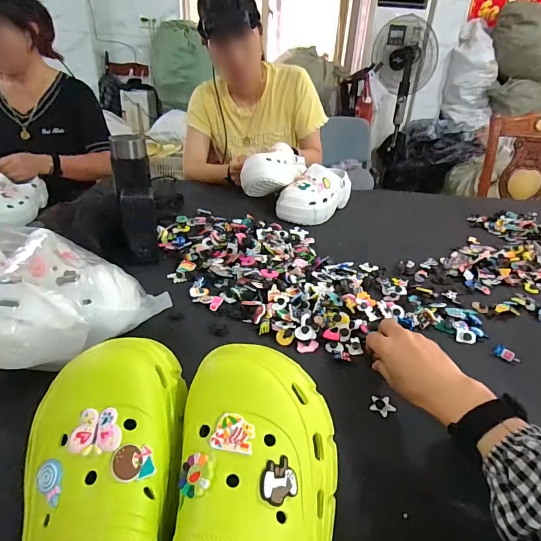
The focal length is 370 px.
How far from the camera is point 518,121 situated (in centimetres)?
159.6

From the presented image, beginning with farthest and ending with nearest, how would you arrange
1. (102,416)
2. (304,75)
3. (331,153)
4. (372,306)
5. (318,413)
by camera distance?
(331,153)
(304,75)
(372,306)
(318,413)
(102,416)

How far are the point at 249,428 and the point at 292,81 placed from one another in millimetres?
1016

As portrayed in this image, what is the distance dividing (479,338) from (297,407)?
388 millimetres

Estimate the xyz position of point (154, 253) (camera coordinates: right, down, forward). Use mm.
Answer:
(-212, -31, 682)

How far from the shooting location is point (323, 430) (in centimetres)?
28.3

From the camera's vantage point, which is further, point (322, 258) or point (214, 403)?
point (322, 258)

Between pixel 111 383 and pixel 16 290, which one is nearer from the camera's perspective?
pixel 111 383

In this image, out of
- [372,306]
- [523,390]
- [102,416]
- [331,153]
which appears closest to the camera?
[102,416]

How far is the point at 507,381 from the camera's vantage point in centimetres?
49.2

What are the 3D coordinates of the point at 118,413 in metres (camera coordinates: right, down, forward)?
(-0.106, 0.099, 0.260)

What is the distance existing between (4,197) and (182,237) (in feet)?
1.884

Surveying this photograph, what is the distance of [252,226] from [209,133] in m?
0.519

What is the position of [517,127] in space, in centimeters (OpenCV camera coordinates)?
(105.9, -61.1, 160.3)

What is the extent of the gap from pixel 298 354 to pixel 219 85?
3.008ft

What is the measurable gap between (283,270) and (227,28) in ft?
2.195

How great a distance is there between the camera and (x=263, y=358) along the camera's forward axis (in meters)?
0.291

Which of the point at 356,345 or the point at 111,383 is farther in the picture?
the point at 356,345

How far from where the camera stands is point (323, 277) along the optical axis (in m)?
0.651

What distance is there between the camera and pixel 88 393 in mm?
271

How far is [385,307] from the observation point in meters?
0.579

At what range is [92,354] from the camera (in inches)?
11.35

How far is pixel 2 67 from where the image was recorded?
42.26 inches
